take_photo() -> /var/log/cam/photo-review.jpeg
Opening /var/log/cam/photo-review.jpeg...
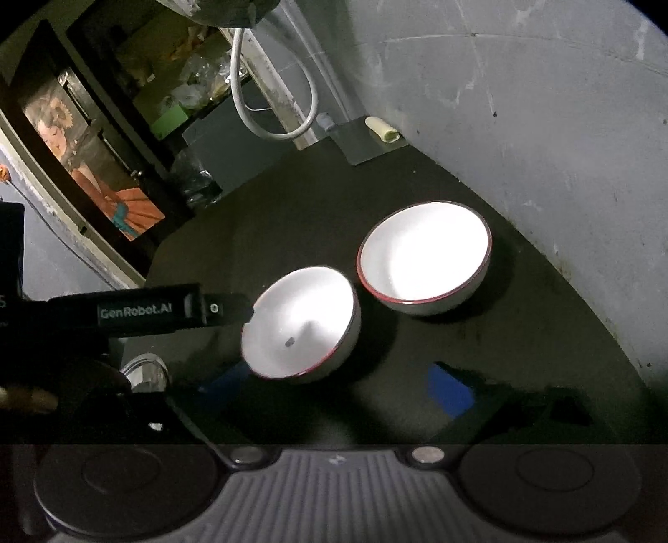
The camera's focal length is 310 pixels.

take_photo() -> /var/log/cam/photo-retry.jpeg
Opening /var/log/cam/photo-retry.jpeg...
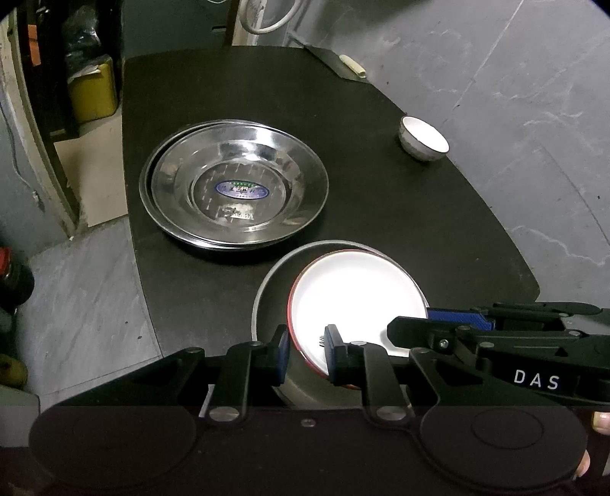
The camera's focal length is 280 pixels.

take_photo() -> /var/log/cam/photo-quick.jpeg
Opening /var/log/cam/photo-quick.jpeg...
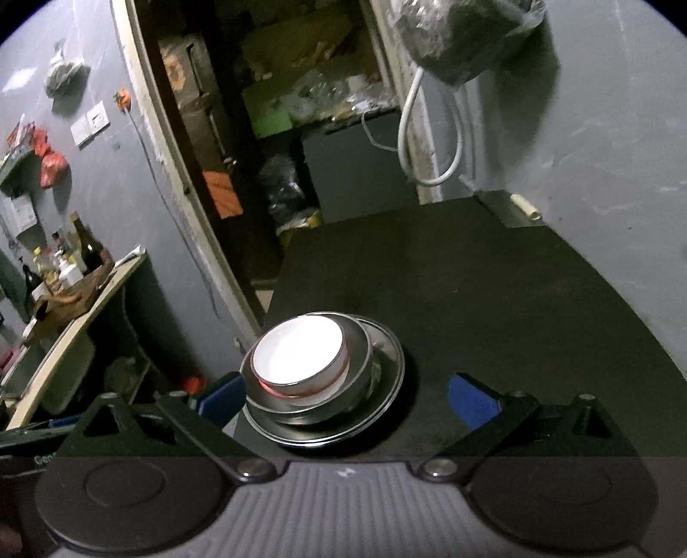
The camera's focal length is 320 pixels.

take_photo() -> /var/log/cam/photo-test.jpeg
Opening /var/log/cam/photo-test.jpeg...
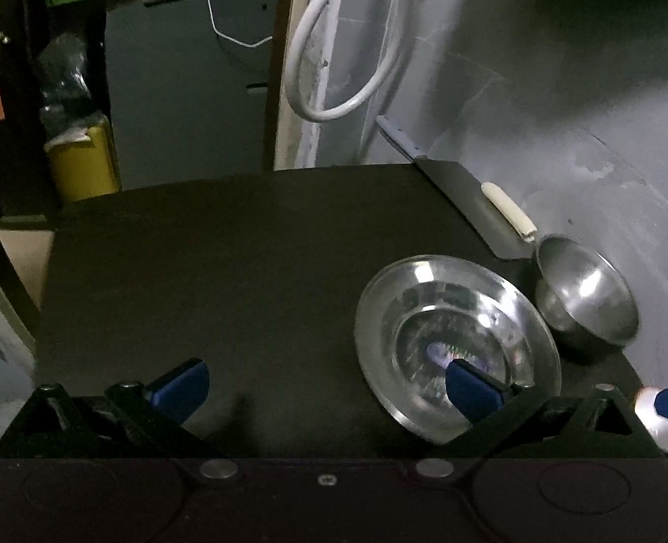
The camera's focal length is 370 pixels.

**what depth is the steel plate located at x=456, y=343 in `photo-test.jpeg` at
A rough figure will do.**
Approximately 259 millimeters.

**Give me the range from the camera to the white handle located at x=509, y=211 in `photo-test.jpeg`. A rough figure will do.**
Approximately 393 millimeters.

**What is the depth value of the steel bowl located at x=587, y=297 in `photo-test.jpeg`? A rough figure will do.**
Approximately 299 millimeters.

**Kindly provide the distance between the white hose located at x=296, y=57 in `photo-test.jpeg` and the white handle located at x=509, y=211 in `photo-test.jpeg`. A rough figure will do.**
Approximately 336 millimeters.

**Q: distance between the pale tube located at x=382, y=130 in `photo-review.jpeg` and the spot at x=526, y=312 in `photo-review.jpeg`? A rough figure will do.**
Approximately 308 millimeters.

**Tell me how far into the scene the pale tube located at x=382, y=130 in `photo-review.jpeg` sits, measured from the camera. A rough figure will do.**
Approximately 367 millimeters.

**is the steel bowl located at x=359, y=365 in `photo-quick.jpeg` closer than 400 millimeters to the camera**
Yep.

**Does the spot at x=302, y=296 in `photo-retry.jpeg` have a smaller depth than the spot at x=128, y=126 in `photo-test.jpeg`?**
Yep.

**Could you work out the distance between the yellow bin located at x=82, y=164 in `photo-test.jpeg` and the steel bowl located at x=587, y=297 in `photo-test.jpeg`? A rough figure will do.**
Approximately 1575 millimeters.

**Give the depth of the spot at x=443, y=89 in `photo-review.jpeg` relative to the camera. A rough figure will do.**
Approximately 195 millimeters.

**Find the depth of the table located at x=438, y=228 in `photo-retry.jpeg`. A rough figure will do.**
Approximately 326 millimeters.

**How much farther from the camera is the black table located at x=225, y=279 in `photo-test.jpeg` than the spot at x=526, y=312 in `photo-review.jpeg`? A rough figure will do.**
104 millimeters.

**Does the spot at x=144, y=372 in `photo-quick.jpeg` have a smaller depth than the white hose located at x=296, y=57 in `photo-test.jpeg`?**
Nope.

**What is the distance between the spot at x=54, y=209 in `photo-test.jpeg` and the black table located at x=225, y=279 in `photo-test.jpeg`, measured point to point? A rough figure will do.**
Approximately 1423 millimeters.

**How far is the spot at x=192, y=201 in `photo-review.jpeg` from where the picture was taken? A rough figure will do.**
Approximately 1585 millimeters.

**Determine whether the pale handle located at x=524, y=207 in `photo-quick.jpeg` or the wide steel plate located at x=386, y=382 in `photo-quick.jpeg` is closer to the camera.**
The wide steel plate.

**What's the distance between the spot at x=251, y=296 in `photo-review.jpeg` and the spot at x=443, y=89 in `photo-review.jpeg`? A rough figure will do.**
Approximately 250 millimeters.

